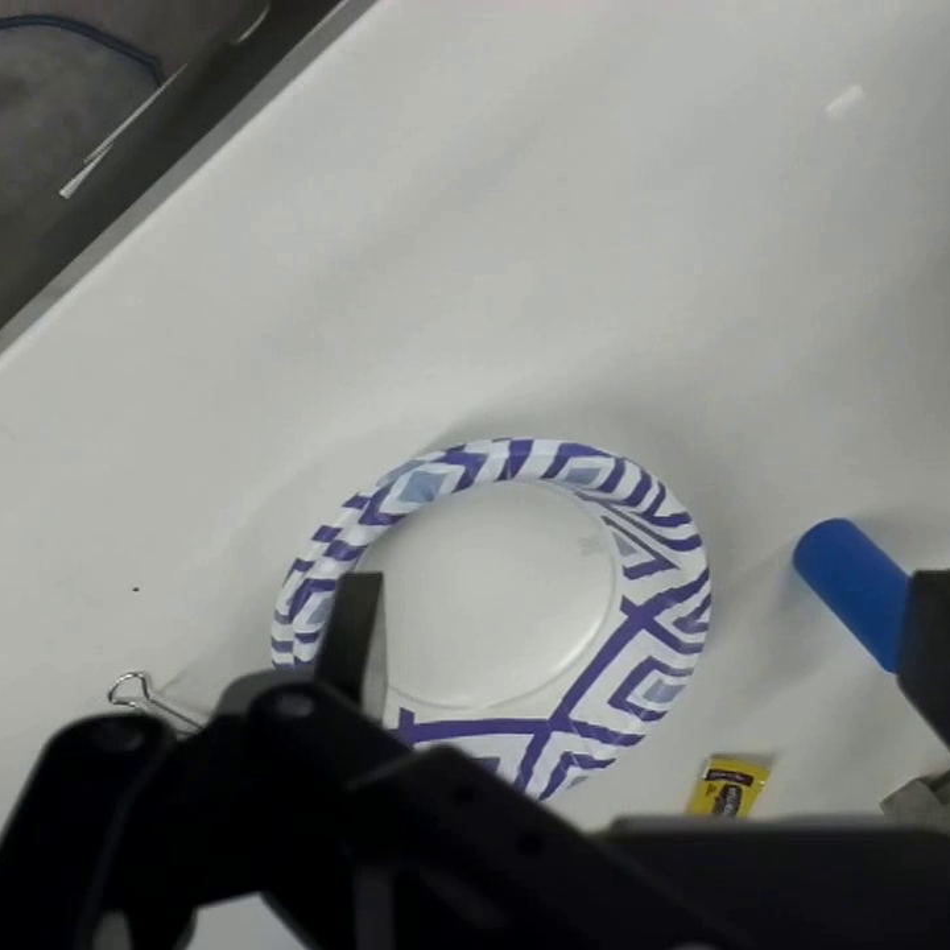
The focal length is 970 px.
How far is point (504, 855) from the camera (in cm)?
8.4
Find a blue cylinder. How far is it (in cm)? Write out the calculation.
Position in the image: (847, 579)
Endpoints: (835, 615), (894, 562)
Apparent size = sqrt((894 - 835)**2 + (615 - 562)**2) = 79 px
Physical size ~ 2.9 cm
Distance = focal length * physical size / apparent size = 970 * 2.9 / 79 = 35.6 cm
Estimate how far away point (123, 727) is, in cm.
10.8
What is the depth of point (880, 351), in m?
0.35
